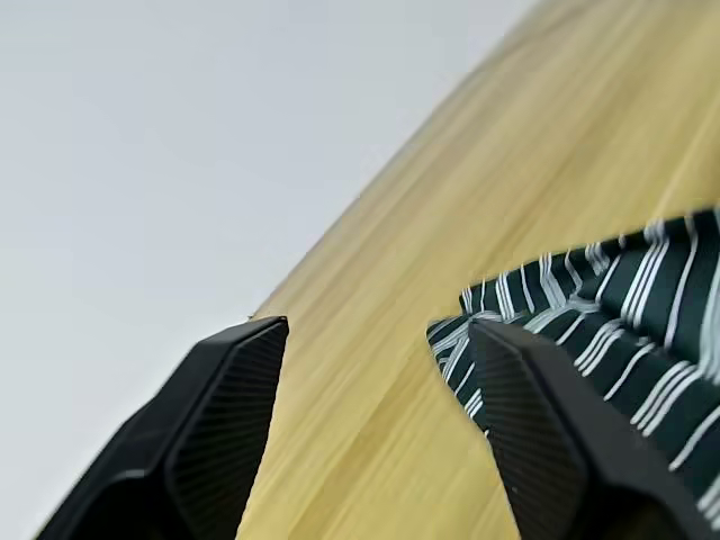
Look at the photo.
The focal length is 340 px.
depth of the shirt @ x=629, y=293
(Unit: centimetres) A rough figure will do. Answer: Somewhere near 21cm.
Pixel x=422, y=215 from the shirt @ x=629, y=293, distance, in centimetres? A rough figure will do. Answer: Just about 34cm.
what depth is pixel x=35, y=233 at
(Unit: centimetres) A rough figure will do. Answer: It's 50cm away.
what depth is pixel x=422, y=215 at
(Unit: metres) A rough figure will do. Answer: Around 0.52m.
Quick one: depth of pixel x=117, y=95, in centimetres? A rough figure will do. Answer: I'd say 52cm.
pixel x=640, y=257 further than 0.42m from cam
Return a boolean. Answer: False
